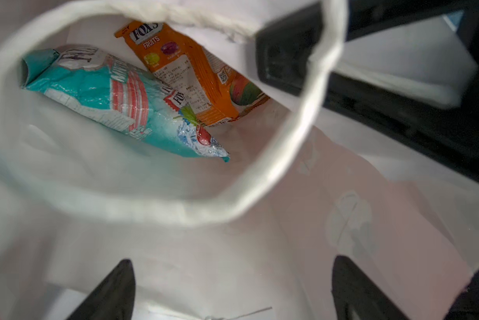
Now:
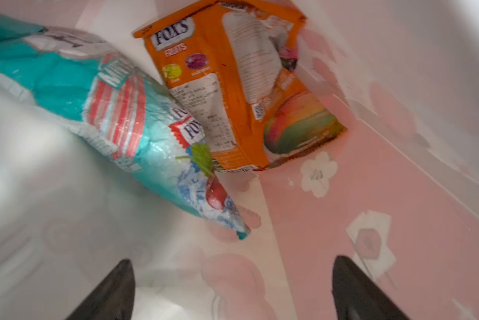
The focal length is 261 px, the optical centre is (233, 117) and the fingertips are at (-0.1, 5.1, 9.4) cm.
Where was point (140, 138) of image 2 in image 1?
[148, 110]
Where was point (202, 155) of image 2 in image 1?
[189, 113]
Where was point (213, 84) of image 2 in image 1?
[185, 63]
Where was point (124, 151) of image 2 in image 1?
[139, 122]
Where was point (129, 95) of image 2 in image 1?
[133, 85]
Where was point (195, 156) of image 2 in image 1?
[185, 114]
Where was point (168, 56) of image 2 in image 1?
[146, 47]
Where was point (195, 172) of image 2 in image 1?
[187, 124]
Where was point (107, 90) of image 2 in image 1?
[120, 85]
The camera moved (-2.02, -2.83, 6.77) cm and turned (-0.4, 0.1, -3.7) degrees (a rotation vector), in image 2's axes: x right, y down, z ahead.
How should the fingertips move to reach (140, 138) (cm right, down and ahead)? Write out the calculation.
Same point in image 1: (148, 110)
Lens distortion: small, but non-square pixels can throw off triangulation
Depth by eye ≈ 14.8 cm
Right of the camera = (x - centre x) · depth / focal length = (140 - 233) · 14.8 / 261 = -5.3 cm
Down from the camera = (y - centre y) · depth / focal length = (138 - 117) · 14.8 / 261 = 1.2 cm
Offset = (right, down, depth) - fingertips = (-5.3, 1.2, 14.8) - (-0.1, 5.1, 9.4) = (-5.2, -3.9, 5.4) cm
Between the fingers? no
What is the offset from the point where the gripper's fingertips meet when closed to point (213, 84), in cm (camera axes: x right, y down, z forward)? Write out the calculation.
Same point in image 1: (185, 63)
Lens distortion: small, but non-square pixels can throw off triangulation
Depth by eye ≈ 18.6 cm
Right of the camera ≈ -1.4 cm
Down from the camera ≈ -2.2 cm
Offset = (right, down, depth) - fingertips = (-1.4, -2.2, 18.6) - (-0.1, 5.1, 9.4) = (-1.3, -7.3, 9.2) cm
Between the fingers? no
